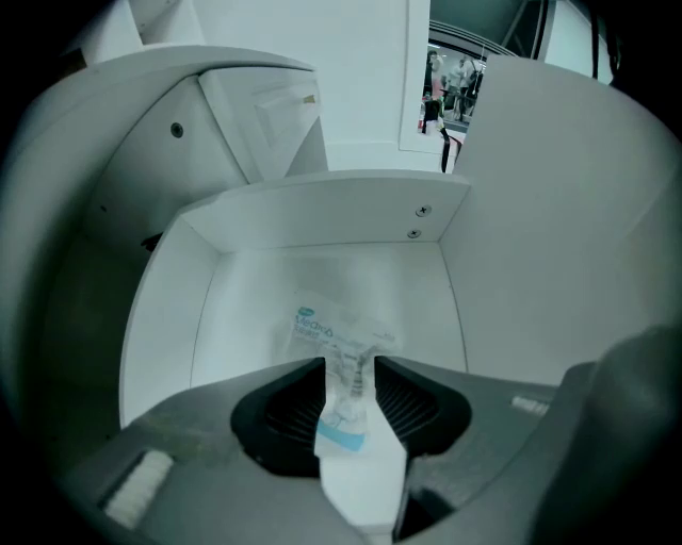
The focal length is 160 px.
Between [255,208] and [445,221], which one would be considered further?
[445,221]

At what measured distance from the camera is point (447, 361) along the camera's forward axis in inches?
5.11

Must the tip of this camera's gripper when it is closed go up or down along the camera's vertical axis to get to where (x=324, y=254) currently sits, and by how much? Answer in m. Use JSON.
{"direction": "up", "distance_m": 0.077}

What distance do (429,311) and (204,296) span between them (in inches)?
10.15

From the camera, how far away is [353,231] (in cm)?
17.0

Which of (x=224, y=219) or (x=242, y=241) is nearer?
(x=224, y=219)

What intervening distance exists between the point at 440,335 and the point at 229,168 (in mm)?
260

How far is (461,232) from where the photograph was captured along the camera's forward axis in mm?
140

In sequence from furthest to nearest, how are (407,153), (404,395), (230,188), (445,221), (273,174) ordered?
(407,153) → (273,174) → (445,221) → (230,188) → (404,395)

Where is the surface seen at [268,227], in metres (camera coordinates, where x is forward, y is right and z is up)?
(0.157, -0.080, 0.051)

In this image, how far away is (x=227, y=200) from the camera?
12.3 centimetres

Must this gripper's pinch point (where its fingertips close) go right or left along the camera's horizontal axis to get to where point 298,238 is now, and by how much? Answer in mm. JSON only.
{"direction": "left", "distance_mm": 59}

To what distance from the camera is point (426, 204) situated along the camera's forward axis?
141mm

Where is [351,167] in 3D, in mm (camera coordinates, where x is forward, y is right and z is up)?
(1026, 51, 774)

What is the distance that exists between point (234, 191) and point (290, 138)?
6.77 inches

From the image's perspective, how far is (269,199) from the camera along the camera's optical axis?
12.9 cm

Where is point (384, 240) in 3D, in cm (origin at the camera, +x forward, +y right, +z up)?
(18.2, 4.7, 4.1)

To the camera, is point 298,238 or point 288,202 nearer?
point 288,202

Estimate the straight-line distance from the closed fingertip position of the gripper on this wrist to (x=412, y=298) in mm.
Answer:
83

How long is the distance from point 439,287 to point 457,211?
8.4 cm

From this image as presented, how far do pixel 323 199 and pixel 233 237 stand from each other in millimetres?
116

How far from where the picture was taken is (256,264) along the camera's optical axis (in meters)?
0.179

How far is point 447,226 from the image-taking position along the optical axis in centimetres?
16.2

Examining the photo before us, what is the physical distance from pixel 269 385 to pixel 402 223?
175 mm

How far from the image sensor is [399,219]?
0.517 ft

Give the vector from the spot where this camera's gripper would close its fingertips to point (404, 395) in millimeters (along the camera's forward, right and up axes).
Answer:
(-34, 26, -15)

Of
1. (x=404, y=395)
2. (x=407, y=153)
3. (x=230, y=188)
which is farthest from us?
(x=407, y=153)
